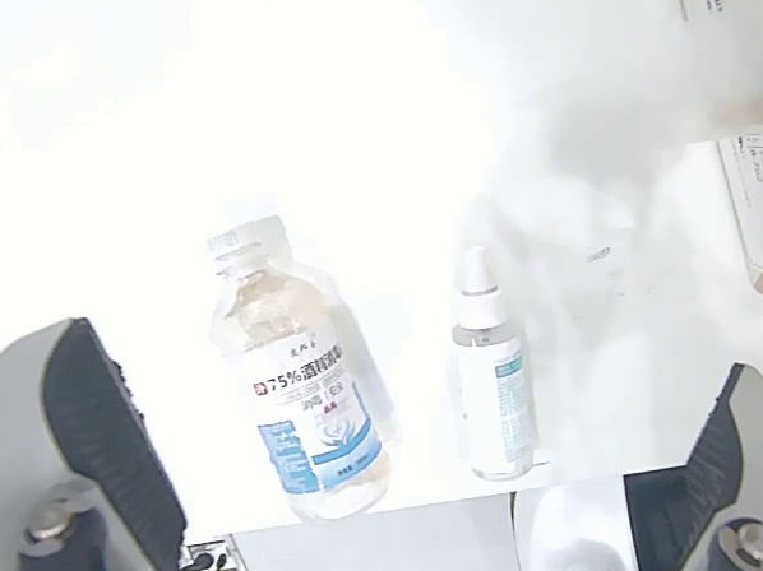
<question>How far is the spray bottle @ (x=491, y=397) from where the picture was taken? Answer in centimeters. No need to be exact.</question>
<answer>It's 35 cm away.</answer>
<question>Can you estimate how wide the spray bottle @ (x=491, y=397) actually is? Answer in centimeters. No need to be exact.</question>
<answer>About 4 cm across.</answer>
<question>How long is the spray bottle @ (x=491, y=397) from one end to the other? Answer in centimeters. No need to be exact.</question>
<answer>It's 14 cm long.</answer>
